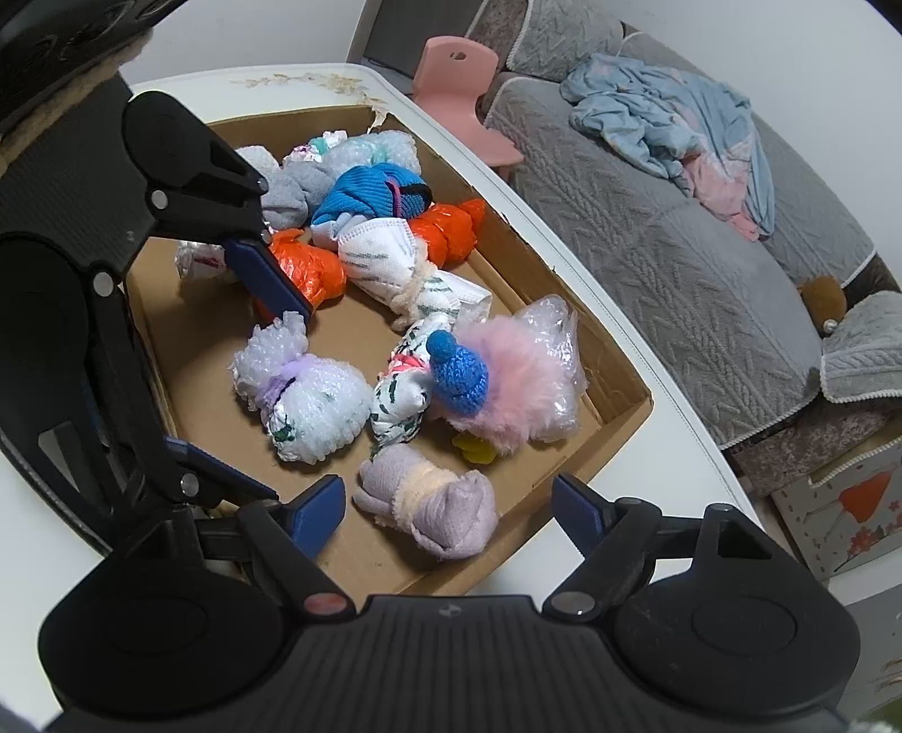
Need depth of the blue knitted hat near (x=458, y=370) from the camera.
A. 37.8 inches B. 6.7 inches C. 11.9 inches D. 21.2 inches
B
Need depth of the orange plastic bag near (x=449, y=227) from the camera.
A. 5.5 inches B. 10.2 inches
B
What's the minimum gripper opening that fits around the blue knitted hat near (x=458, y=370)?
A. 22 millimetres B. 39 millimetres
A
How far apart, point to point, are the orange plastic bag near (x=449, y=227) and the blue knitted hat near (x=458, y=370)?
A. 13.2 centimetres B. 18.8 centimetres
A
